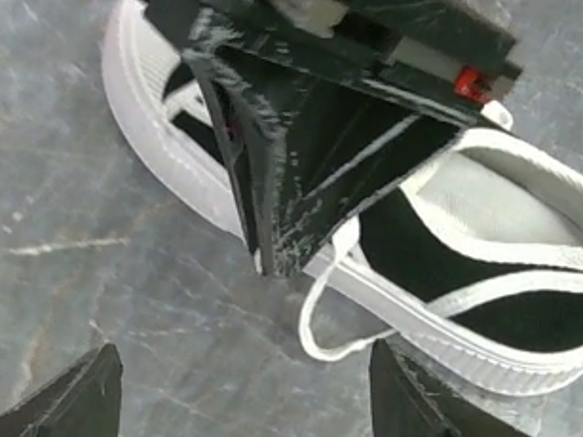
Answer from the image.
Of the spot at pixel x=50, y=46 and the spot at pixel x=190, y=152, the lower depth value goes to the spot at pixel x=190, y=152.
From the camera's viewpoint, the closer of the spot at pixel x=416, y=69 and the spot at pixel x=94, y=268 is the spot at pixel x=416, y=69.
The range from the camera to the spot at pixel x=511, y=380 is 11.4 inches.
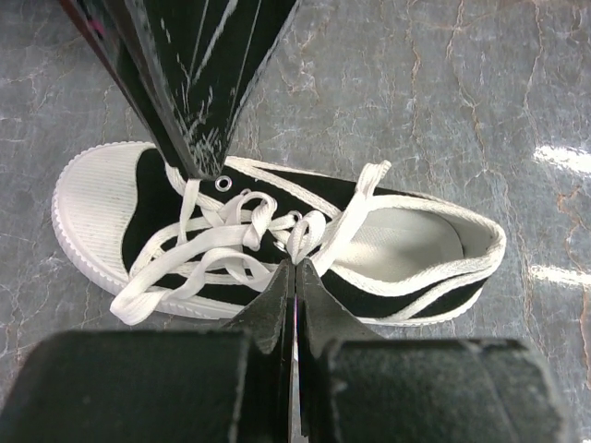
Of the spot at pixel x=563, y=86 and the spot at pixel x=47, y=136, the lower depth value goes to the spot at pixel x=47, y=136.
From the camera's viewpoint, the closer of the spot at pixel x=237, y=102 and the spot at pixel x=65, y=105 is the spot at pixel x=237, y=102.
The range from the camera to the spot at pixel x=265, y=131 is 10.1 inches.
